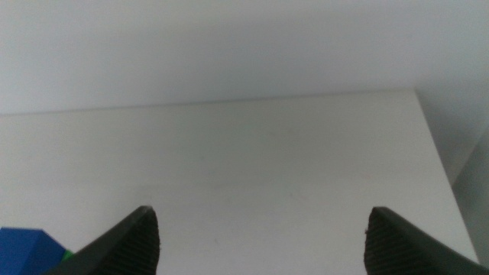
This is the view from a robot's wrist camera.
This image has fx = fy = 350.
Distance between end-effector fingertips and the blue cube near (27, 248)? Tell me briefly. My estimate: 0.35 m.
